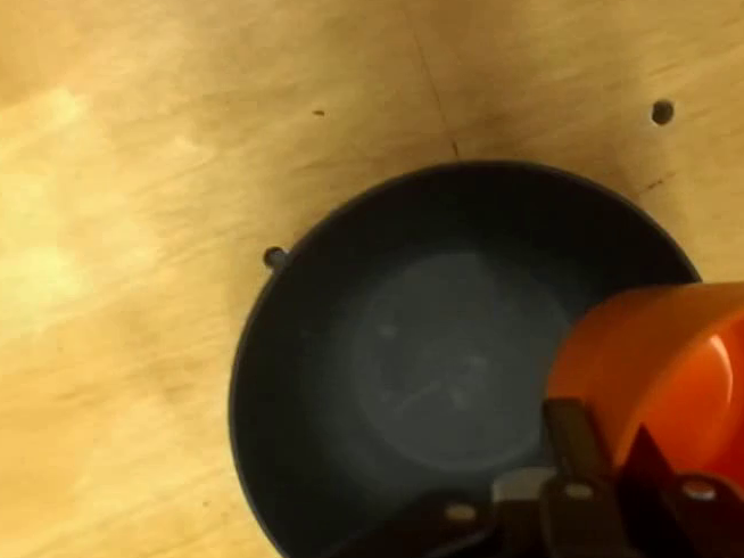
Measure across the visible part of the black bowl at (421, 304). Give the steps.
Physical span ~ 16.3 cm
Edges: (234, 458), (645, 214)
Apparent span = sqrt((645 - 234)**2 + (458 - 214)**2) = 478 px
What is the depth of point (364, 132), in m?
0.320
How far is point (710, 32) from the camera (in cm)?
31.8
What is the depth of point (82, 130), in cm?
31.2
